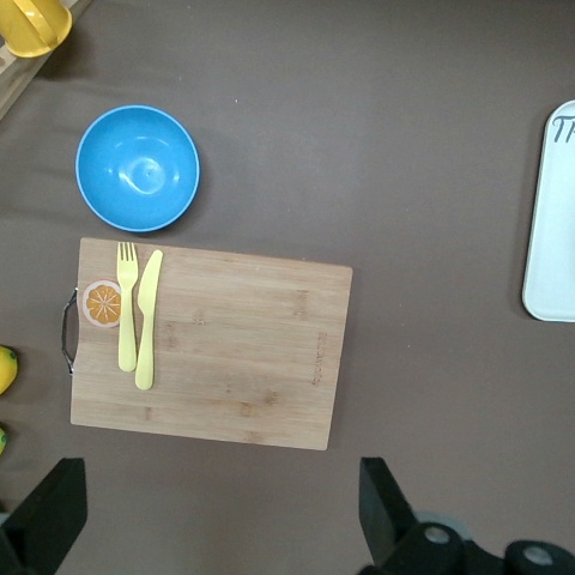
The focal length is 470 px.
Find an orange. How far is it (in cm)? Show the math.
Location: (101, 300)
Opposite edges: (101, 280), (101, 326)
Apparent size = 326 - 280 = 46 px
Real size ≈ 5.6 cm
Depth = focal length × real size / apparent size = 470 × 5.6 / 46 = 57.2 cm
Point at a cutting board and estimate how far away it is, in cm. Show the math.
Location: (250, 326)
Opposite edges: (80, 331), (339, 358)
Apparent size = √((339 - 80)² + (358 - 331)²) = 260 px
Real size ≈ 32.1 cm
Depth = focal length × real size / apparent size = 470 × 32.1 / 260 = 58.0 cm
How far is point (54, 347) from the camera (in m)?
0.584
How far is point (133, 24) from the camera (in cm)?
53.0
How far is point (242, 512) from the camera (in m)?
0.619
